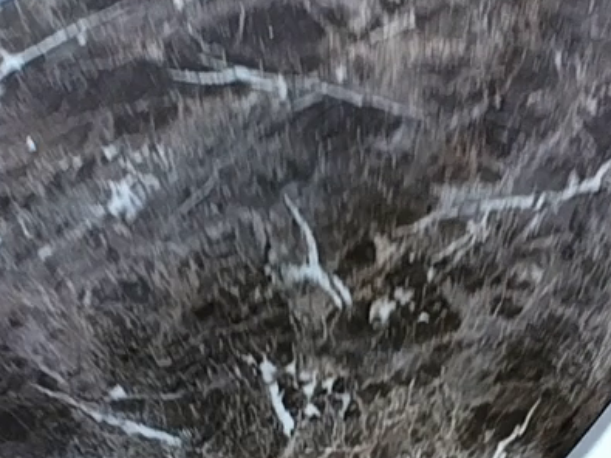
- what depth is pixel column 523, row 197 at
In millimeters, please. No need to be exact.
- 305 mm
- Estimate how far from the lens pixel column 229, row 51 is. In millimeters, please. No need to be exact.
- 347 mm
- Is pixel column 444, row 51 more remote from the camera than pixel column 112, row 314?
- Yes
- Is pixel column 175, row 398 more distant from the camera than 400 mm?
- No
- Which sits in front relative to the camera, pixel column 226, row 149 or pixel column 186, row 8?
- Pixel column 226, row 149
